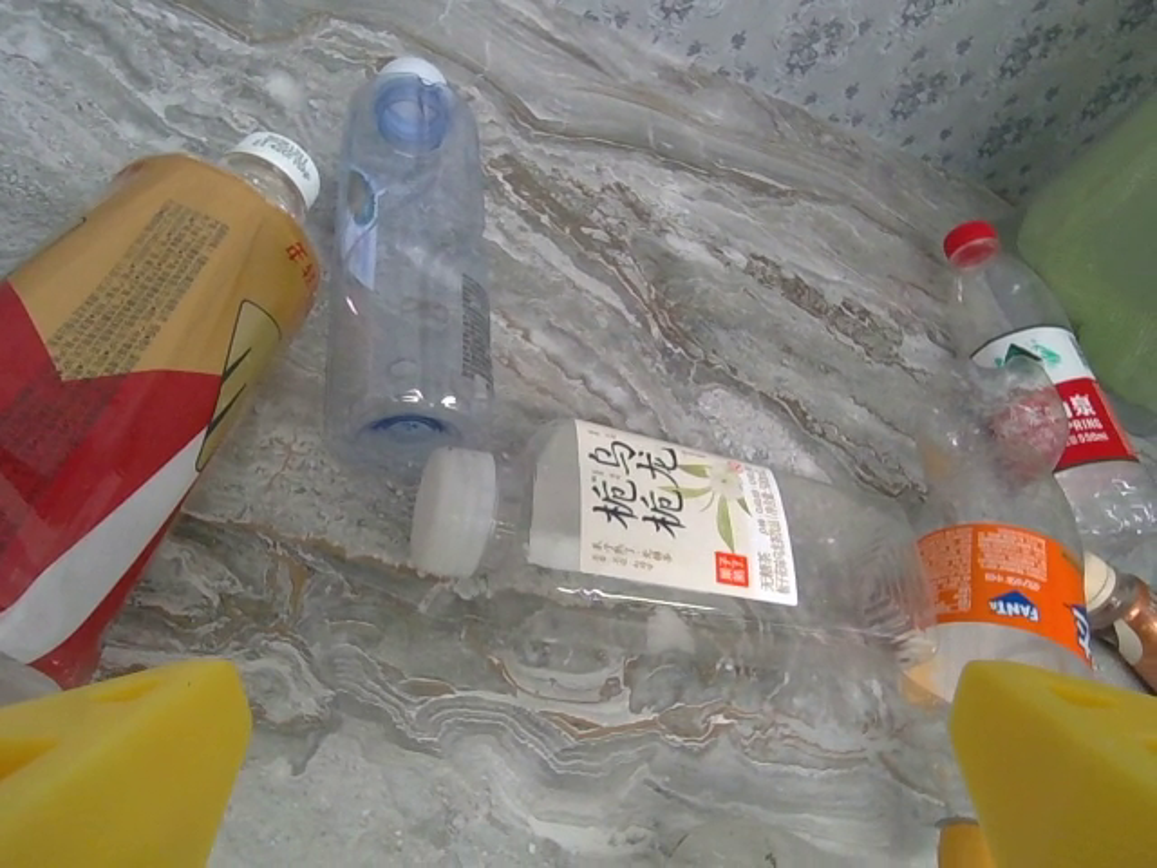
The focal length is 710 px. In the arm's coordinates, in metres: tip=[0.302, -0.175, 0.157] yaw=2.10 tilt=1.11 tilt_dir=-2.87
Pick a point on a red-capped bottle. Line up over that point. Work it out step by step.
Red-capped bottle: pixel (1040, 371)
Spot straight below the gripper: (370, 814)
Error right in the picture: about 0.327 m
Error up in the picture: about 0.236 m
Picture right, in the arm's axes = (cos(yaw), sin(yaw)) = (cos(2.10), sin(2.10)) = (-0.505, 0.863)
Picture up, in the arm's axes = (-sin(yaw), cos(yaw)) = (-0.863, -0.505)
Move = error right * picture right + error up * picture up = 0.327 * (-0.505, 0.863) + 0.236 * (-0.863, -0.505) = (-0.369, 0.163) m
New position = tip + move = (0.302, -0.175) + (-0.369, 0.163) = (-0.067, -0.012) m
Distance to move = sqrt((-0.369)^2 + 0.163^2) = 0.403 m
Lined up before the move (within 0.02 m)? 0.403 >= 0.02, so no
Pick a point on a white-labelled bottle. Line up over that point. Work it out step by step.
White-labelled bottle: pixel (660, 521)
Spot straight below the gripper: (370, 814)
Error right in the picture: about 0.067 m
Error up in the picture: about 0.083 m
Picture right, in the arm's axes = (cos(yaw), sin(yaw)) = (cos(2.10), sin(2.10)) = (-0.505, 0.863)
Picture up, in the arm's axes = (-sin(yaw), cos(yaw)) = (-0.863, -0.505)
Move = error right * picture right + error up * picture up = 0.067 * (-0.505, 0.863) + 0.083 * (-0.863, -0.505) = (-0.105, 0.016) m
New position = tip + move = (0.302, -0.175) + (-0.105, 0.016) = (0.197, -0.159) m
Distance to move = sqrt((-0.105)^2 + 0.016^2) = 0.106 m
Lined up before the move (within 0.02 m)? 0.106 >= 0.02, so no
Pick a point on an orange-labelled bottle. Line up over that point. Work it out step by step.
Orange-labelled bottle: pixel (998, 588)
Spot straight below the gripper: (370, 814)
Error right in the picture: about 0.214 m
Error up in the picture: about 0.082 m
Picture right, in the arm's axes = (cos(yaw), sin(yaw)) = (cos(2.10), sin(2.10)) = (-0.505, 0.863)
Picture up, in the arm's axes = (-sin(yaw), cos(yaw)) = (-0.863, -0.505)
Move = error right * picture right + error up * picture up = 0.214 * (-0.505, 0.863) + 0.082 * (-0.863, -0.505) = (-0.179, 0.143) m
New position = tip + move = (0.302, -0.175) + (-0.179, 0.143) = (0.123, -0.032) m
Distance to move = sqrt((-0.179)^2 + 0.143^2) = 0.229 m
Lined up before the move (within 0.02 m)? 0.229 >= 0.02, so no
